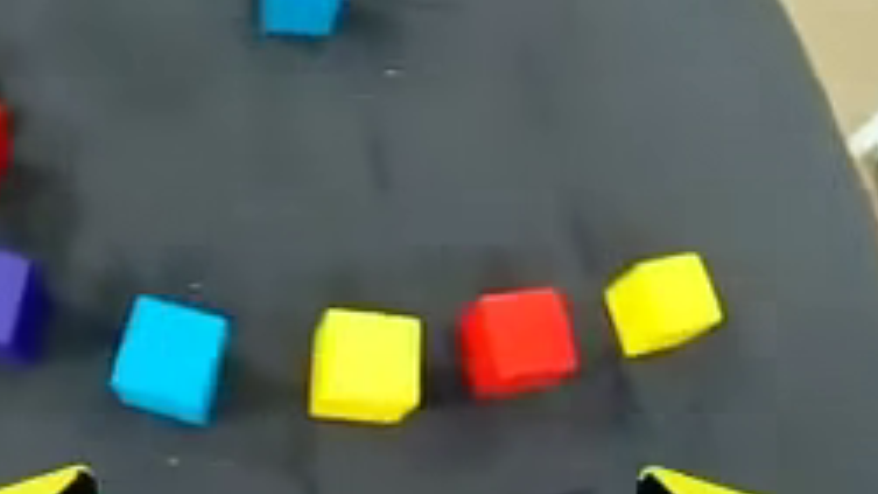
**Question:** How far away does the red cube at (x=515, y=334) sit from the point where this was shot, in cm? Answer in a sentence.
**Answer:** From the viewpoint of this photo, the red cube at (x=515, y=334) is 25.1cm away.

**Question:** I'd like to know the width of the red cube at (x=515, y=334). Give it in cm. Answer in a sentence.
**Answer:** The red cube at (x=515, y=334) measures 4.0cm across.

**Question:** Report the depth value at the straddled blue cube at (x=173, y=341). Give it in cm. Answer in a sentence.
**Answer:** The z-distance from the camera to the straddled blue cube at (x=173, y=341) is 22.1cm.

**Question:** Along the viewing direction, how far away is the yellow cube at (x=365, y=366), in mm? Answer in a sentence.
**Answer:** From the lens, the yellow cube at (x=365, y=366) is about 234mm away.

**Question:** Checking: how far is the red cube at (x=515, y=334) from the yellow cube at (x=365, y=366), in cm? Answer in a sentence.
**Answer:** Measured point to point, the red cube at (x=515, y=334) and the yellow cube at (x=365, y=366) are 5.5cm apart.

